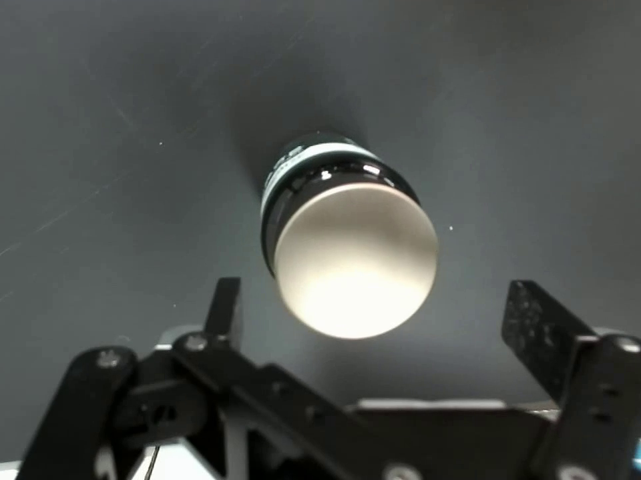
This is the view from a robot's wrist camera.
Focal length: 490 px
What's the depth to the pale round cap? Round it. 0.16 m.
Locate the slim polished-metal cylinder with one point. Not in the image.
